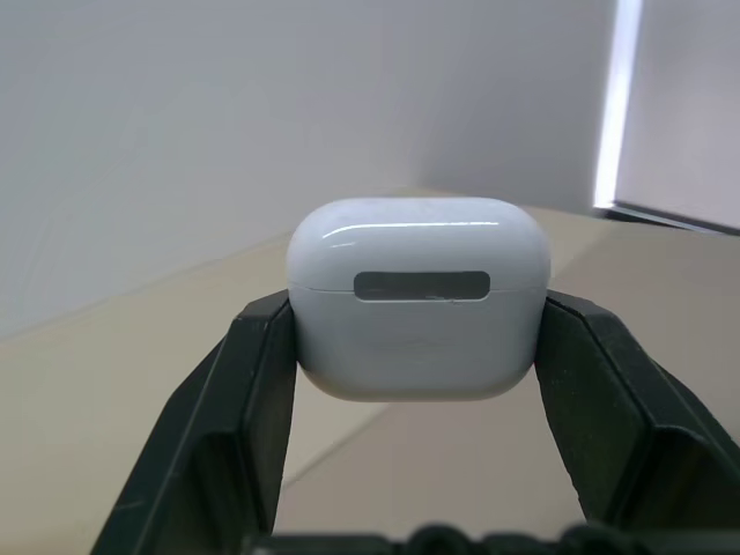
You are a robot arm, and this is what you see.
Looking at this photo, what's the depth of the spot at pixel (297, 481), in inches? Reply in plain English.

The camera is separated from the spot at pixel (297, 481) by 11.6 inches.

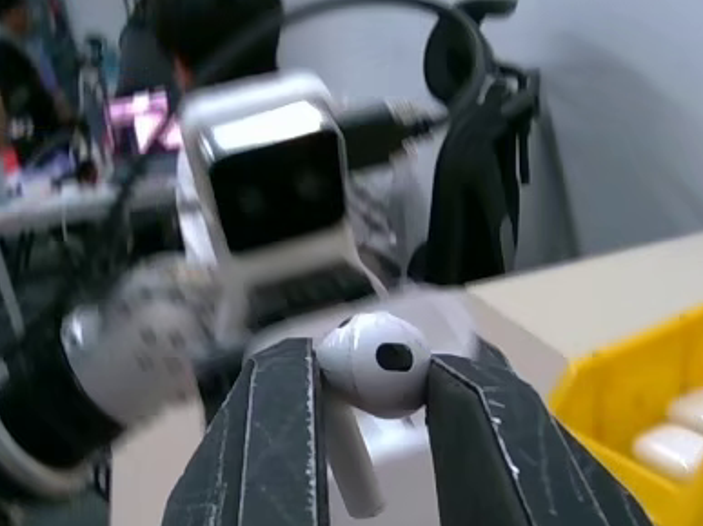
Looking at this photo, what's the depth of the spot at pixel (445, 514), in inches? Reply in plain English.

The camera is separated from the spot at pixel (445, 514) by 3.3 inches.

